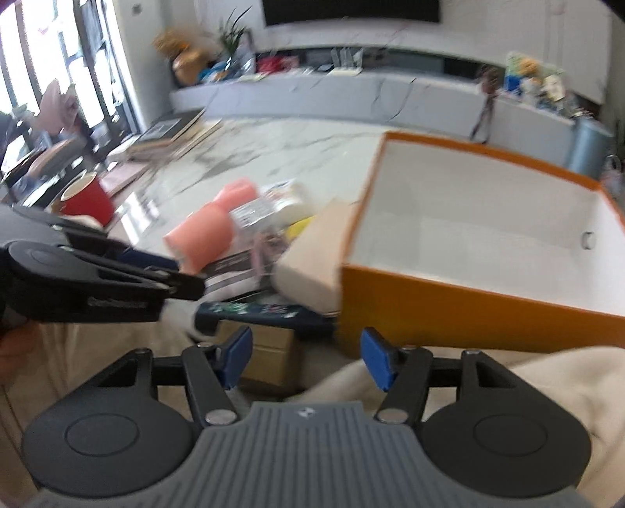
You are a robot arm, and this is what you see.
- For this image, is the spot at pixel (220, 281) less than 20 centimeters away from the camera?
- no
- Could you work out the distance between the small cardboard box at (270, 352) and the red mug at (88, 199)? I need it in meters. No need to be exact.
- ~0.47 meters
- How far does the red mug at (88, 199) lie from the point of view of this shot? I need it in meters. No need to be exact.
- ~0.41 meters
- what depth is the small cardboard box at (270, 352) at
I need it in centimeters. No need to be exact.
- ~20 centimeters
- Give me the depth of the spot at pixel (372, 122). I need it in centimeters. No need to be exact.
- ~174 centimeters
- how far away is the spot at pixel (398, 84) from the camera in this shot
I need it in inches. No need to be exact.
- ~58 inches
